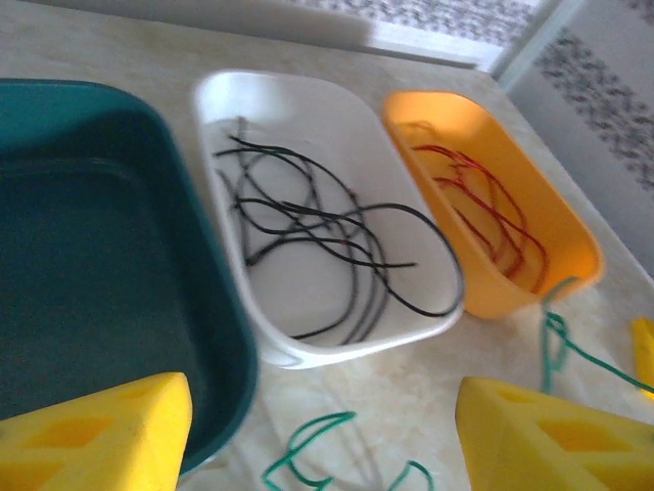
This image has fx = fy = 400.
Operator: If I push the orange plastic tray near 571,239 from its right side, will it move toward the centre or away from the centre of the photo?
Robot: Toward the centre
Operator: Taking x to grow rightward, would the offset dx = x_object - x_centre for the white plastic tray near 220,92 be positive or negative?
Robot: Negative
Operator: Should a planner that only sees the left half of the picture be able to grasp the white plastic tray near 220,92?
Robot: Yes
